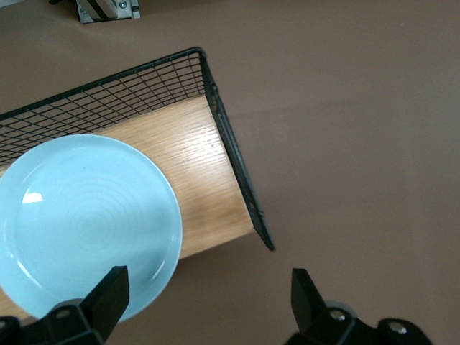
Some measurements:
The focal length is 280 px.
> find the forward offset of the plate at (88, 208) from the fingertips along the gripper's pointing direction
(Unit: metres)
0.090 metres
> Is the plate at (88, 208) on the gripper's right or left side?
Left
